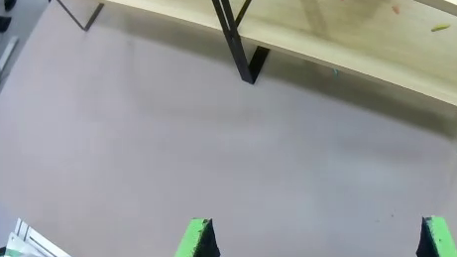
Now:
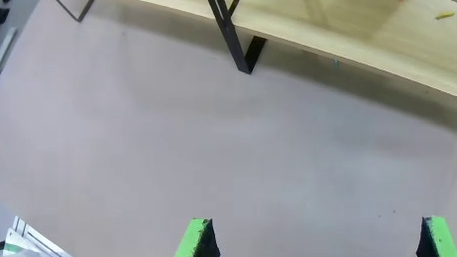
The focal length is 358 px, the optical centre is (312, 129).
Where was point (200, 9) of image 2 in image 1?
[206, 20]
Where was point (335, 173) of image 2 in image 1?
[335, 179]
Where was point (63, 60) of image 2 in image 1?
[70, 67]
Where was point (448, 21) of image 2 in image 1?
[444, 33]
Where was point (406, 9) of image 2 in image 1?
[403, 21]
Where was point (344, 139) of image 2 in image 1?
[343, 147]
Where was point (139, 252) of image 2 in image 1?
[142, 256]
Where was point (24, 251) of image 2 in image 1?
[25, 256]
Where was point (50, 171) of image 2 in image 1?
[54, 175]
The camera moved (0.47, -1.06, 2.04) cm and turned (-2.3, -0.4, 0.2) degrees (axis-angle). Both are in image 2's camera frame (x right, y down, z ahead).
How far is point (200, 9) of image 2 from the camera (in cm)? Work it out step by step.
Same point in image 1: (206, 20)
Lens distortion: too large to triangulate
Depth ≈ 45.3 cm
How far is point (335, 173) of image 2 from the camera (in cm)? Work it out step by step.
Same point in image 1: (335, 179)
Lens distortion: small
With the camera's turn undone = (335, 179) rotated by (2.3, 0.4, -0.2) degrees = (338, 164)
Parallax in y = 164 - 173 = -9 px, too small to triangulate
Depth ≈ 56.1 cm
